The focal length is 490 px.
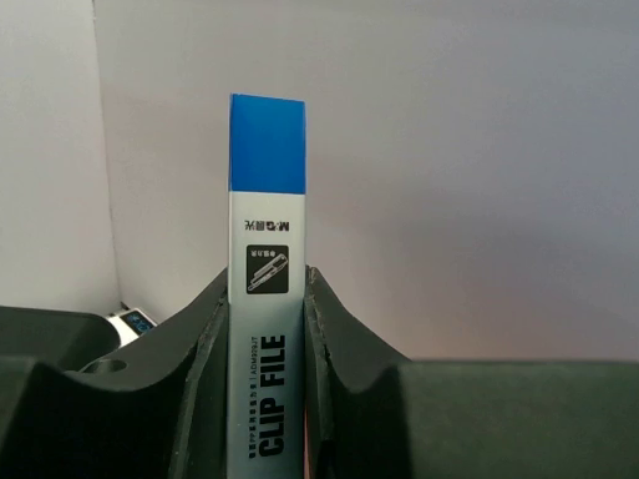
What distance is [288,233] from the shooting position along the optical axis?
118mm

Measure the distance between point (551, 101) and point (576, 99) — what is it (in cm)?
1.6

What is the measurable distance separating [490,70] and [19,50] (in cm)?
62.4

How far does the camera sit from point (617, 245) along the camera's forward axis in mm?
339

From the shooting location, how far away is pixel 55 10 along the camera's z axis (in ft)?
2.16

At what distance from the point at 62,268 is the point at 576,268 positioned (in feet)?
2.48

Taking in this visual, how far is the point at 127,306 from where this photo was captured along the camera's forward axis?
89.4cm

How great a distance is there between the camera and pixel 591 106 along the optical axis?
12.81 inches

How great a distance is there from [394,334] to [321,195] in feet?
0.52

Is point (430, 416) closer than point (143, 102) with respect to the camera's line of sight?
Yes

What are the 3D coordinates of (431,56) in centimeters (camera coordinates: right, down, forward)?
(8.8, -14.4, 38.5)

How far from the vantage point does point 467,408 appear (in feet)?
0.11

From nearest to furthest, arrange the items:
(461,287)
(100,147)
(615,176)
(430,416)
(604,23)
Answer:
(430,416) < (604,23) < (615,176) < (461,287) < (100,147)

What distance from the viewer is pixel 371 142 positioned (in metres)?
0.45

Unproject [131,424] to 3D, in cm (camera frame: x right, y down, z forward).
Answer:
(-2.0, 1.9, 5.0)

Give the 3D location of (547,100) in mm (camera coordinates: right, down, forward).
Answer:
(157, -96, 340)

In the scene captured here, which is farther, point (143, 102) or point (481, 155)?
point (143, 102)

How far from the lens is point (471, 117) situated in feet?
1.24

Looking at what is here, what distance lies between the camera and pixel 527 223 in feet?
1.23

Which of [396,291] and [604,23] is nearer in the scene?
[604,23]

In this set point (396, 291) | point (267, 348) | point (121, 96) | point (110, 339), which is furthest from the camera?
point (121, 96)

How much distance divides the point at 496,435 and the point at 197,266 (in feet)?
2.26

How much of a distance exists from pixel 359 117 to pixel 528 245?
181 millimetres
